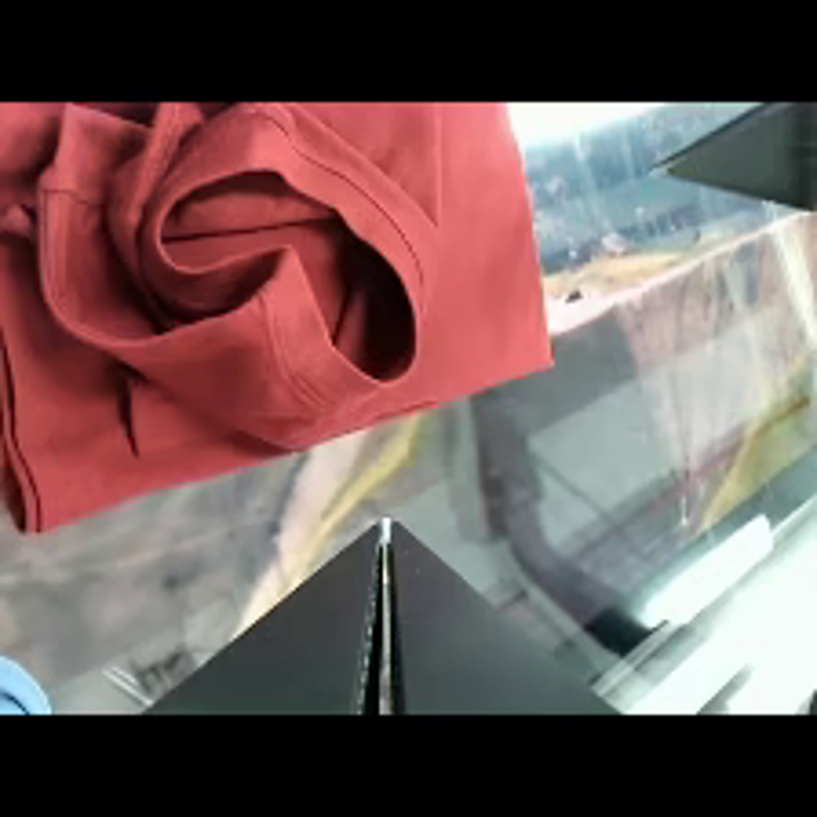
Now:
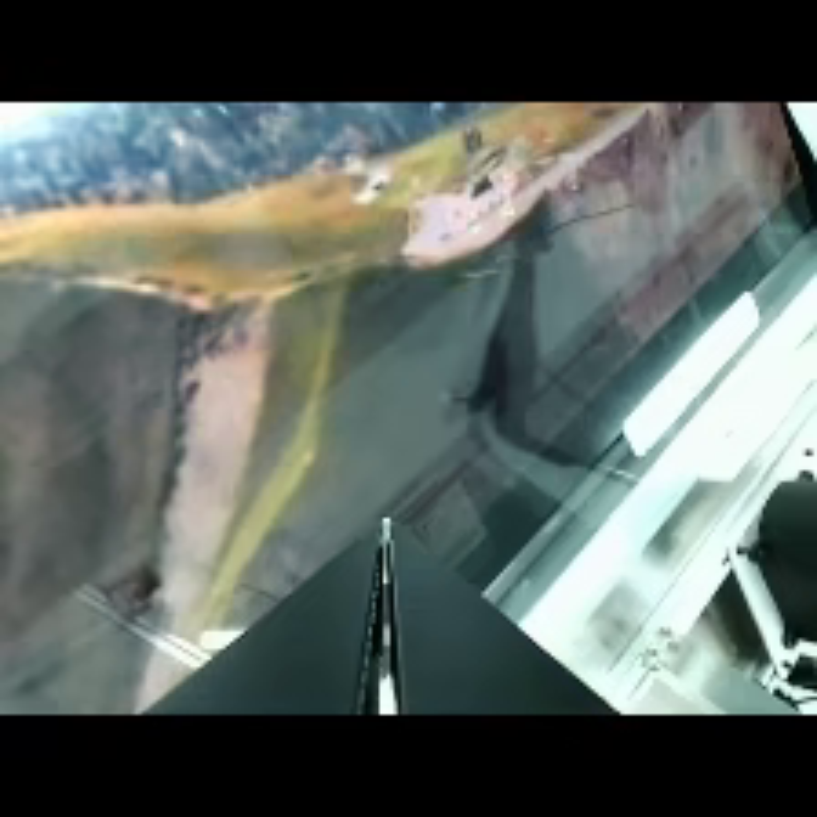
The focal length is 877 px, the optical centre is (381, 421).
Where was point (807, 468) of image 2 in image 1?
out of view
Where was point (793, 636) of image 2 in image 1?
out of view
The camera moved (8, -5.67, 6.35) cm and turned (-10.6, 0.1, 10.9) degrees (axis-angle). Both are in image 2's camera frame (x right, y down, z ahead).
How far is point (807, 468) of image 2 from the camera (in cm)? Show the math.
Match in image 1: out of view, so can't triangulate
Depth by eye ≈ 73.5 cm
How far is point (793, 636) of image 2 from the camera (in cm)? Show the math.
Match in image 1: out of view, so can't triangulate
Depth by eye ≈ 72.0 cm
